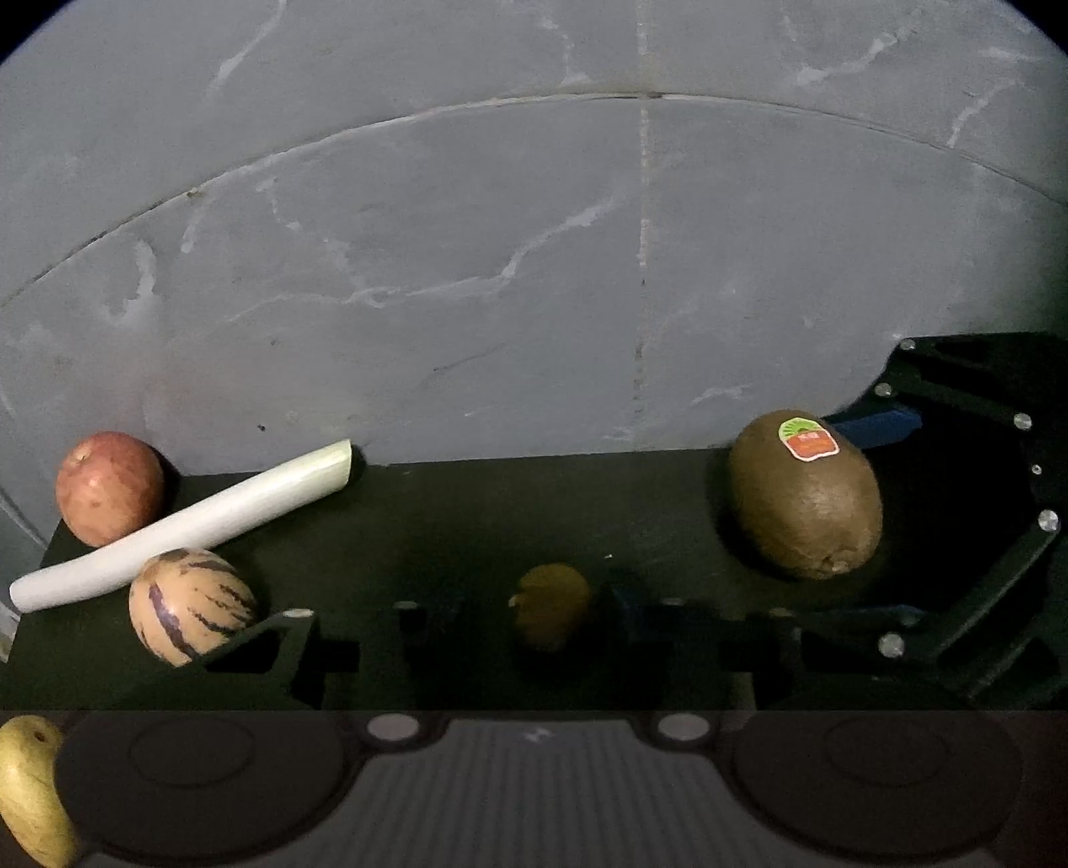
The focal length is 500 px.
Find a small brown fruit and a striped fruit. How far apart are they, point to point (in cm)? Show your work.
Small brown fruit: at (551, 605), depth ≈ 14.5 cm
Striped fruit: at (191, 605), depth ≈ 13.5 cm
Offset in the image plane ≈ 12.4 cm
Depth offset = 14.5 − 13.5 = 1.0 cm
Distance = √(offset in the image plane² + depth offset²) = √(12.4² + 1.0²) = 12.4 cm
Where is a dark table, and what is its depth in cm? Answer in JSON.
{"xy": [434, 508], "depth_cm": 19.9}
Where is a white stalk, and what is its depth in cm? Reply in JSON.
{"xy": [194, 521], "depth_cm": 17.7}
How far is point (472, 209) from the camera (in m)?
0.134
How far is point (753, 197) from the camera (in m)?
0.126
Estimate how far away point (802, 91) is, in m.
0.097
